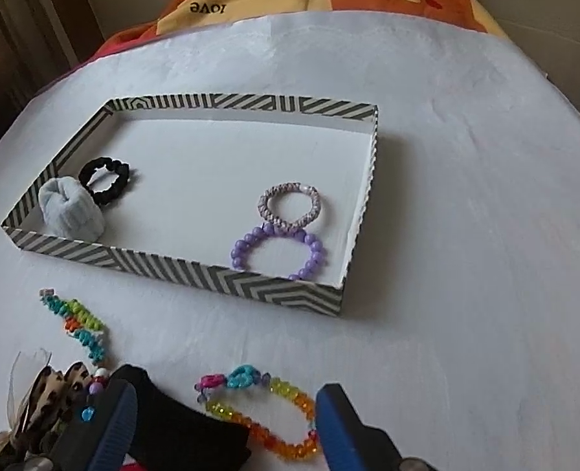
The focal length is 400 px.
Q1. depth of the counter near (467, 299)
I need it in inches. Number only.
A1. 10.8

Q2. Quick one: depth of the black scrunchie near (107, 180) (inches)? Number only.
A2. 15.6

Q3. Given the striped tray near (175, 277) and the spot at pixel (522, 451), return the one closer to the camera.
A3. spot at pixel (522, 451)

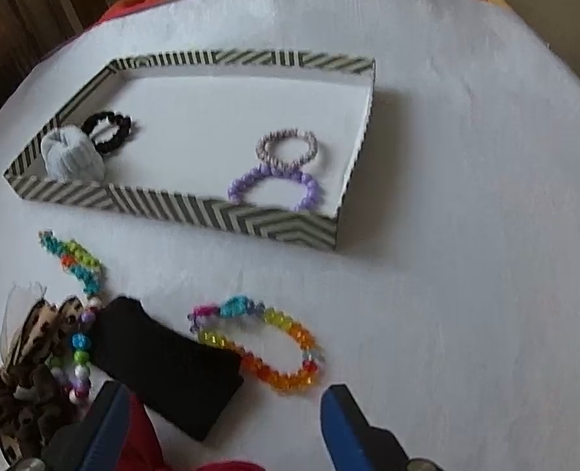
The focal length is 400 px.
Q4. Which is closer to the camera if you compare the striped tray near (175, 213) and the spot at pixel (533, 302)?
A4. spot at pixel (533, 302)

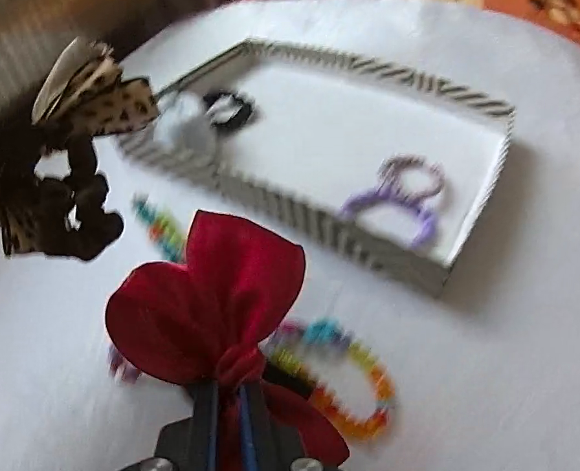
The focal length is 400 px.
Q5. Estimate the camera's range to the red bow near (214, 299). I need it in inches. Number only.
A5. 5.1

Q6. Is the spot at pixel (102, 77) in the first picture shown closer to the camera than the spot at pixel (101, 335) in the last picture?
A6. No

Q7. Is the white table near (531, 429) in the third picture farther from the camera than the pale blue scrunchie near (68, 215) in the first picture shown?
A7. No

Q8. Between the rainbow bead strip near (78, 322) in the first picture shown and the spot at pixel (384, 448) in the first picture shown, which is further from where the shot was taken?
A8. rainbow bead strip near (78, 322) in the first picture shown

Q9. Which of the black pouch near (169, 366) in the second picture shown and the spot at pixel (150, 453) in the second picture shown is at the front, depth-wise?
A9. spot at pixel (150, 453) in the second picture shown

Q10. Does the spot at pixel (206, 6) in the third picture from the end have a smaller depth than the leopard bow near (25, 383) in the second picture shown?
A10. No

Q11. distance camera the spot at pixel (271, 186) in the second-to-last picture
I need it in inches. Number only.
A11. 12.5

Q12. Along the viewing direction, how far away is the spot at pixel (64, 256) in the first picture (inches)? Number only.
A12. 12.6

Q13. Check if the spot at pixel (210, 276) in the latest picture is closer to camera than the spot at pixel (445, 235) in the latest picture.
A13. Yes

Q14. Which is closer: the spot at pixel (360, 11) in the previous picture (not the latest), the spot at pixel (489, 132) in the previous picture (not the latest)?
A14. spot at pixel (489, 132) in the previous picture (not the latest)

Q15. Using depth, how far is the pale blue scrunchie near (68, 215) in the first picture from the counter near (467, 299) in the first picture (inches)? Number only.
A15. 13.0

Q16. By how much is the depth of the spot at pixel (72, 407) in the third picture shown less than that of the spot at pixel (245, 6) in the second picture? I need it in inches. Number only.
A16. 10.7

